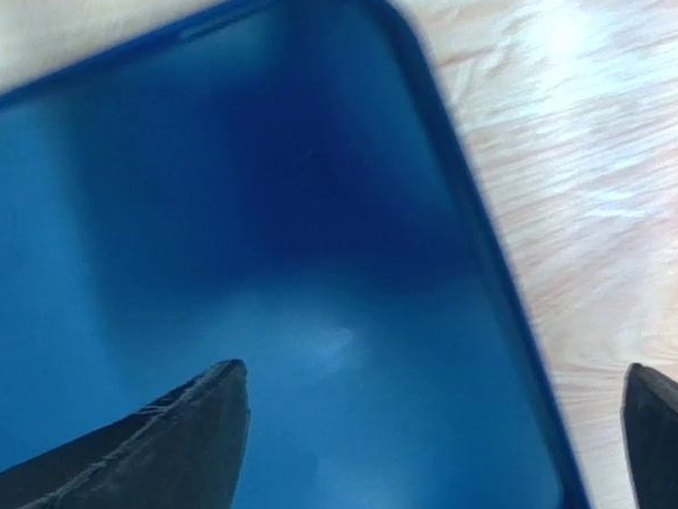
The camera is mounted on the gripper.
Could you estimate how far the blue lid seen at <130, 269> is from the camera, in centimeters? 17.9
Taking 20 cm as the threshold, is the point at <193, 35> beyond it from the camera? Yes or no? no
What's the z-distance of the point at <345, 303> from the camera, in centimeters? 18.4
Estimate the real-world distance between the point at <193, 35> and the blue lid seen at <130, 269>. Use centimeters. 5.5
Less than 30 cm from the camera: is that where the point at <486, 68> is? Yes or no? yes
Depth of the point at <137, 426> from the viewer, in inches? 4.2
